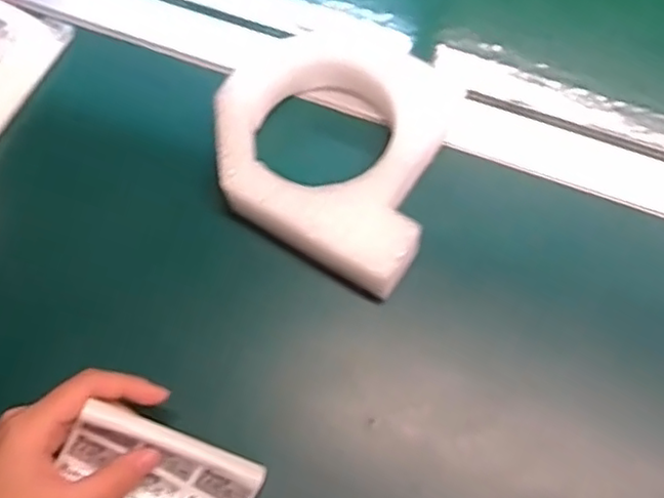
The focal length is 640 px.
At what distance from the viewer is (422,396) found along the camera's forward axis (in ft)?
1.291

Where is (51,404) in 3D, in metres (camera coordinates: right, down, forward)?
(-0.147, 0.082, 0.333)

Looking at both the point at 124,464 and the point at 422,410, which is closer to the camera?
the point at 124,464

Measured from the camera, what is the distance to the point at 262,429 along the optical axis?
414 mm

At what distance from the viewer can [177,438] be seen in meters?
0.357

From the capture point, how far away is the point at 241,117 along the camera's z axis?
0.444m

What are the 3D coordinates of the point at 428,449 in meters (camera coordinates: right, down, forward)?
(0.059, 0.122, 0.378)

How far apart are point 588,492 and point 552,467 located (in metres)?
0.025

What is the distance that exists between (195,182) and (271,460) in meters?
0.198

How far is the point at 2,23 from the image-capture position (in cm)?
48.4

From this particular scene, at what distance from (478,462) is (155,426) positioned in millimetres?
188

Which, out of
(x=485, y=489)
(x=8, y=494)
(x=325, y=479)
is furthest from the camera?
(x=325, y=479)

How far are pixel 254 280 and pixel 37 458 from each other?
17.5 cm

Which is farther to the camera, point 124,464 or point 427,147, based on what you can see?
point 427,147

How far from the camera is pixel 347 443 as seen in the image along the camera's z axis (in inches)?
15.57

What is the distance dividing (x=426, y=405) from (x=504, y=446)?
53mm

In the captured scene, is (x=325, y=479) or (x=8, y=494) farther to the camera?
(x=325, y=479)

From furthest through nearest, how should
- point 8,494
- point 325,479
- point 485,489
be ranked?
point 325,479 > point 485,489 > point 8,494

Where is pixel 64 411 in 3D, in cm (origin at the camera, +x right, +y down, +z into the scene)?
(-14.1, 8.6, 33.3)

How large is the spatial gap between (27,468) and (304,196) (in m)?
0.220

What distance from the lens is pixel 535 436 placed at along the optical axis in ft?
1.212

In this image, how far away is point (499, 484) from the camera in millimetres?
355

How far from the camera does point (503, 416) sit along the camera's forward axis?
376 mm
